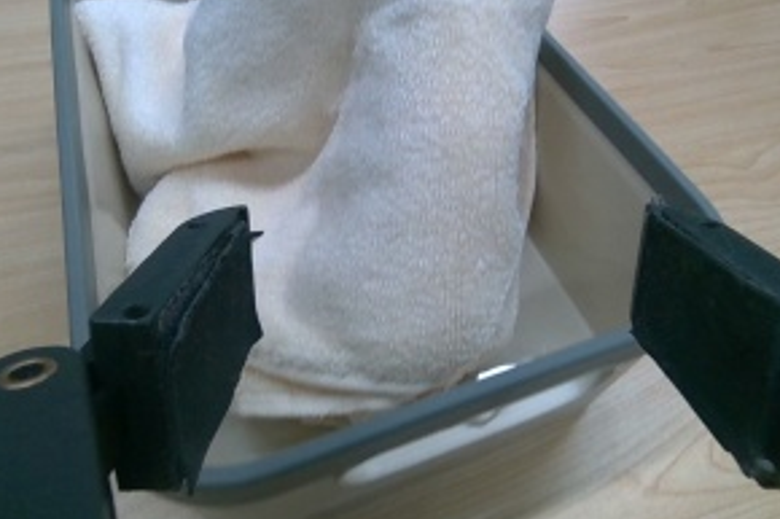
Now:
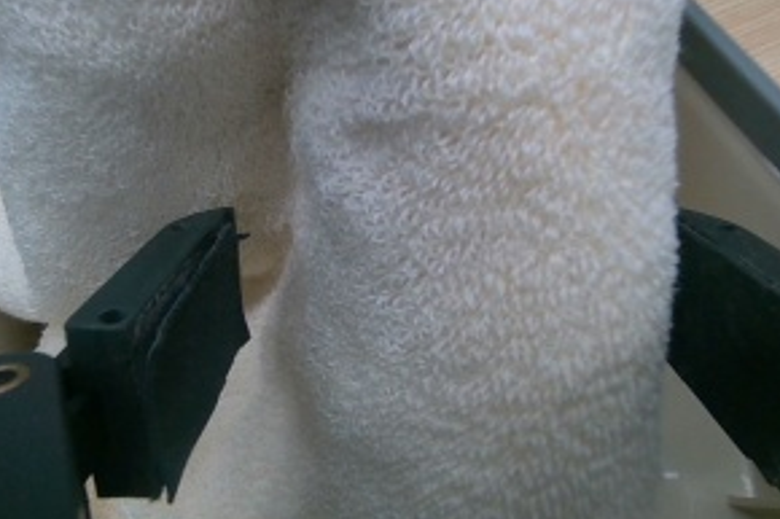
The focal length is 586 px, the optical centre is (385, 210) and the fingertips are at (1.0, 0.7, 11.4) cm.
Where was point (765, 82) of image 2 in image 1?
[610, 101]
